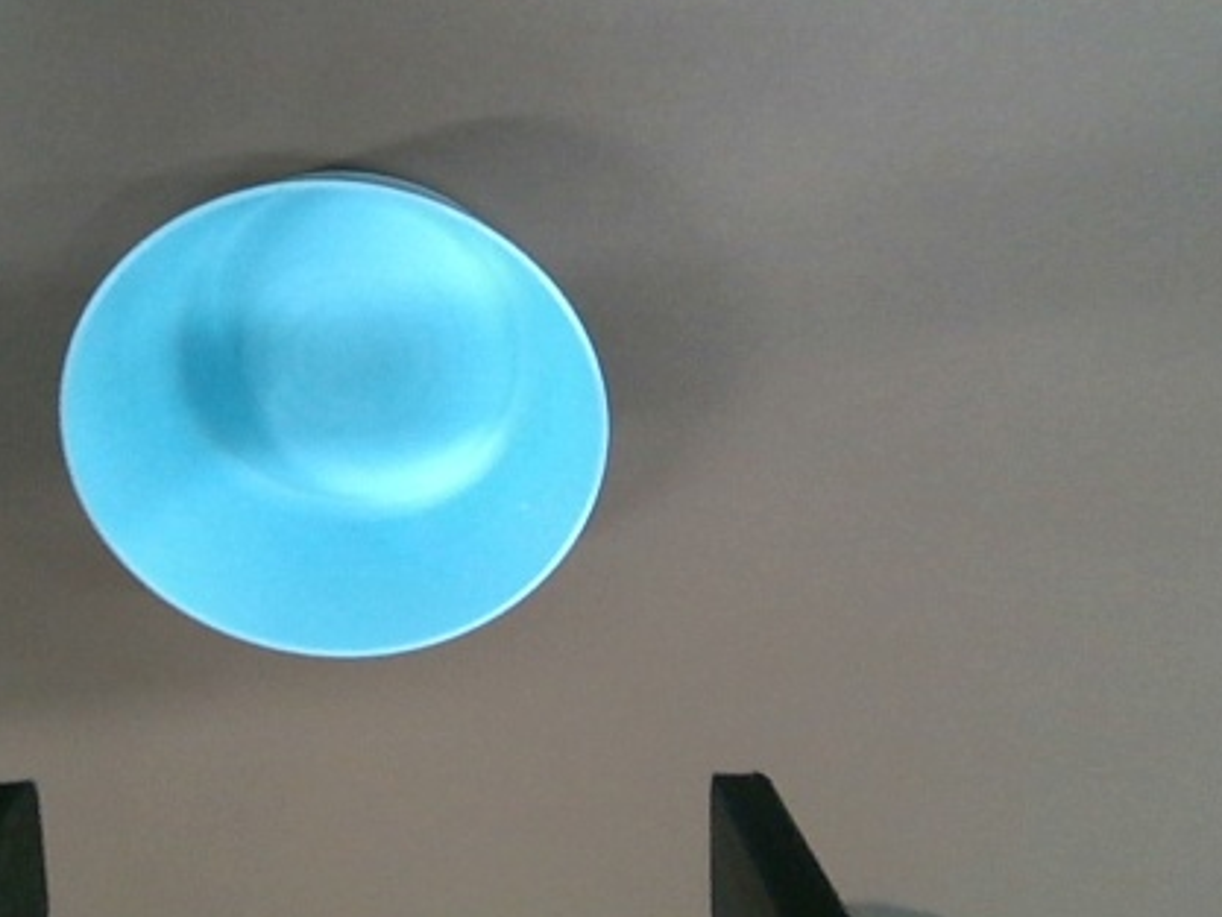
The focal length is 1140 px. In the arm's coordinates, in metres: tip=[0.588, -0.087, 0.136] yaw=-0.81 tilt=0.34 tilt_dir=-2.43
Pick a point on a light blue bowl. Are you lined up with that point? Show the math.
Light blue bowl: pixel (338, 402)
Spot straight below the gripper: (413, 371)
Gap right in the image ≈ -0.020 m
Gap up in the image ≈ -0.009 m
Image right, in the arm's axes = (cos(yaw), sin(yaw)) = (cos(-0.81), sin(-0.81)) = (0.689, -0.724)
Image up, in the arm's axes = (-sin(yaw), cos(yaw)) = (0.724, 0.689)
Move = gap right × image right + gap up × image up = -0.020 × (0.689, -0.724) + (-0.009) × (0.724, 0.689) = (-0.020, 0.008) m
Target = tip + move = (0.588, -0.087) + (-0.020, 0.008) = (0.568, -0.079) m
Distance to move = √((-0.020)² + 0.008²) = 0.022 m
Lined up (within 0.02 m)? 0.022 ≥ 0.02, so no
